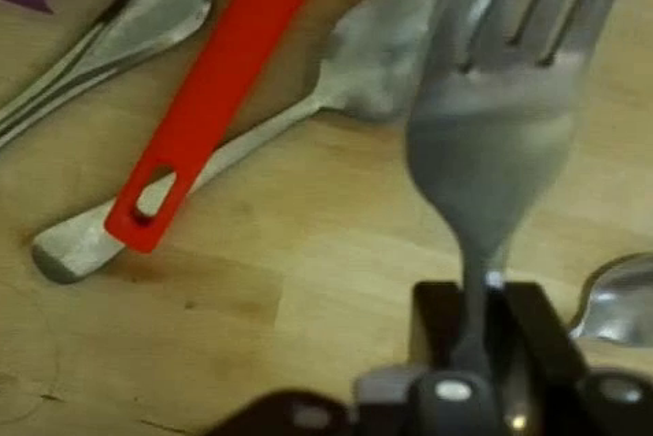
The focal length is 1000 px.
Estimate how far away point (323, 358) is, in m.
0.378
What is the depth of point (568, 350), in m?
0.142
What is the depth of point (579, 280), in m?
0.353
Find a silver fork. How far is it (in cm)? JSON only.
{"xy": [505, 62], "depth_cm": 14.9}
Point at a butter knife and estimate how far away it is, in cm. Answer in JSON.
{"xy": [158, 10], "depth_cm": 33.2}
